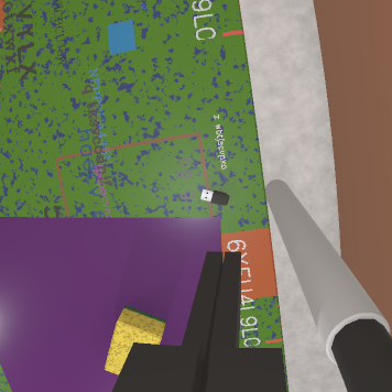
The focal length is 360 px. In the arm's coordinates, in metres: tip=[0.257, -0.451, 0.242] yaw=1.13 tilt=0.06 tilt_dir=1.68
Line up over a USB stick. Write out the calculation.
USB stick: pixel (215, 196)
Spot straight below the gripper: (229, 172)
Error right in the image ≈ -0.015 m
Error up in the image ≈ -0.025 m
Image right, in the arm's axes = (cos(yaw), sin(yaw)) = (cos(1.13), sin(1.13)) = (0.427, 0.904)
Image up, in the arm's axes = (-sin(yaw), cos(yaw)) = (-0.904, 0.427)
Move = error right × image right + error up × image up = -0.015 × (0.427, 0.904) + (-0.025) × (-0.904, 0.427) = (0.016, -0.024) m
Goal = tip + move = (0.257, -0.451) + (0.016, -0.024) = (0.273, -0.475) m
Length of the move = √(0.016² + (-0.024)²) = 0.029 m
Lined up before moving (within 0.02 m)? 0.029 ≥ 0.02, so no
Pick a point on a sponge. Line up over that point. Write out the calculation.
Sponge: pixel (131, 331)
Spot straight below the gripper: (229, 172)
Error right in the image ≈ -0.116 m
Error up in the image ≈ -0.181 m
Image right, in the arm's axes = (cos(yaw), sin(yaw)) = (cos(1.13), sin(1.13)) = (0.427, 0.904)
Image up, in the arm's axes = (-sin(yaw), cos(yaw)) = (-0.904, 0.427)
Move = error right × image right + error up × image up = -0.116 × (0.427, 0.904) + (-0.181) × (-0.904, 0.427) = (0.114, -0.182) m
Goal = tip + move = (0.257, -0.451) + (0.114, -0.182) = (0.371, -0.633) m
Length of the move = √(0.114² + (-0.182)²) = 0.215 m
Lined up before moving (within 0.02 m)? 0.215 ≥ 0.02, so no
